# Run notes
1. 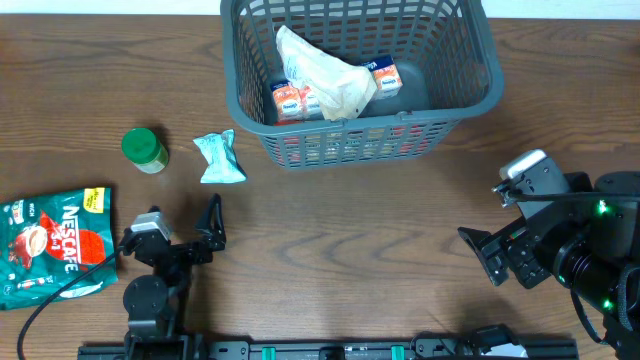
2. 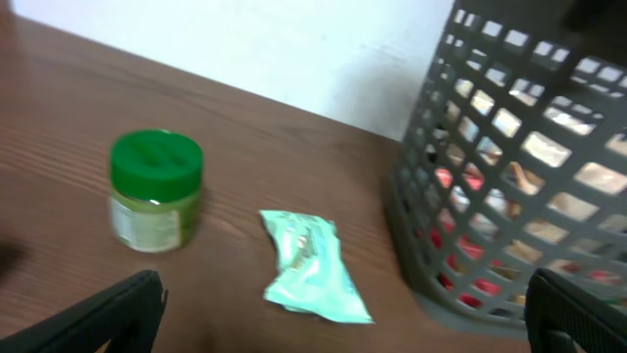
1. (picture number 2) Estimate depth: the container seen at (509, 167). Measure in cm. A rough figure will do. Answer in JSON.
{"estimate_cm": 21}
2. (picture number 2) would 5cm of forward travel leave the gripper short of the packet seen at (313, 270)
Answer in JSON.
{"estimate": true}
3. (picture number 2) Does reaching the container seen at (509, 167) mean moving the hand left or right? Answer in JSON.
{"estimate": "right"}
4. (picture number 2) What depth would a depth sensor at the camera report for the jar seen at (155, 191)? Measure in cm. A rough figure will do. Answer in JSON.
{"estimate_cm": 22}
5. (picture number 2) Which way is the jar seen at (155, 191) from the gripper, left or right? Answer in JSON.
{"estimate": "left"}
